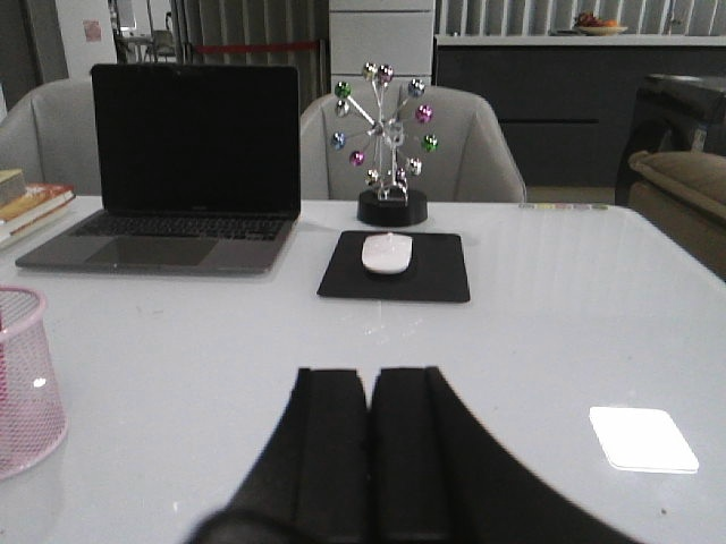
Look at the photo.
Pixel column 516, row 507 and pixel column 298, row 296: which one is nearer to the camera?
I'd say pixel column 516, row 507.
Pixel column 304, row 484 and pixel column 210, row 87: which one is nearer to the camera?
I'd say pixel column 304, row 484.
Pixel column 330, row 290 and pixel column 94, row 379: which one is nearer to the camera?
I'd say pixel column 94, row 379.
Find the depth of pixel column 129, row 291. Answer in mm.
609 mm from the camera.
